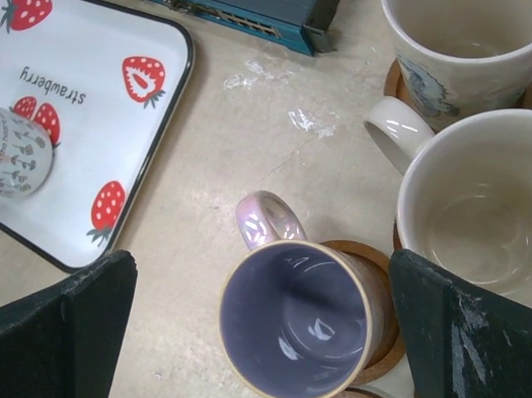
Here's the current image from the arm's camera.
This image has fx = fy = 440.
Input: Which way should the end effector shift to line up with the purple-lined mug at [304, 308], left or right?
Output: right
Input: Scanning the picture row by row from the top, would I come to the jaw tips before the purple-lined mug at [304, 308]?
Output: yes
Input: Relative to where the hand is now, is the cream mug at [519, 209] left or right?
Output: right
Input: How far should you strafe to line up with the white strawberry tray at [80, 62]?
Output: left by 20.2 centimetres
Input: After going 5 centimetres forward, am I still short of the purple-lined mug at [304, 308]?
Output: yes
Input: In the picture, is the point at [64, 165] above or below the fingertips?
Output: above
